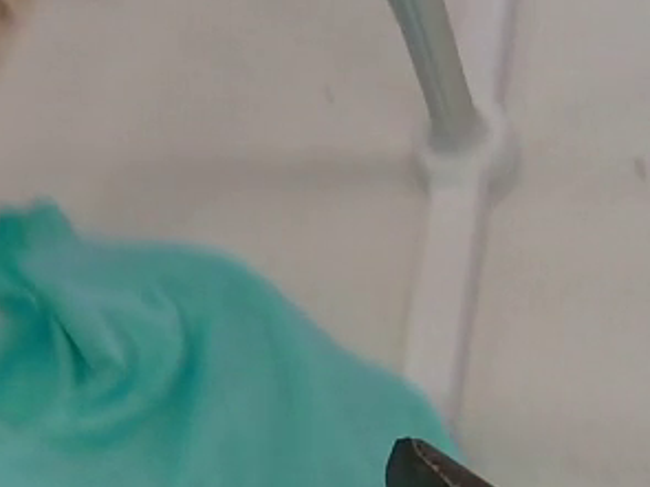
> Check whether the spot at [351, 217] lies at a greater depth than the t-shirt @ [170, 485].
yes
> Which is nearer to us in this shot, the spot at [38, 80] or the spot at [27, 481]? Use a full sentence.
Of the spot at [27, 481] and the spot at [38, 80], the one nearer the lens is the spot at [27, 481].
> How far does the spot at [604, 181] lie from the point of view of this shot (millimetres)? Use a full sentence.
The distance between the lens and the spot at [604, 181] is 525 millimetres.
> Camera-to-spot at [161, 366] range (millimetres)? Use a full sentence.
The spot at [161, 366] lies at roughly 478 millimetres from the camera.
> Find the depth of the spot at [391, 435]. Use millimetres. Use a full sentence.
The scene depth at the spot at [391, 435] is 422 millimetres.
> If you stretched a string from the t-shirt @ [170, 485] straight to the spot at [161, 366], how long would it be (millimetres)? Use a full sentence.
The Euclidean distance from the t-shirt @ [170, 485] to the spot at [161, 366] measures 71 millimetres.
> Distance of the spot at [212, 40] from the lens (millimetres)? Use a full sentence.
Along the camera's viewing axis, the spot at [212, 40] is 673 millimetres out.
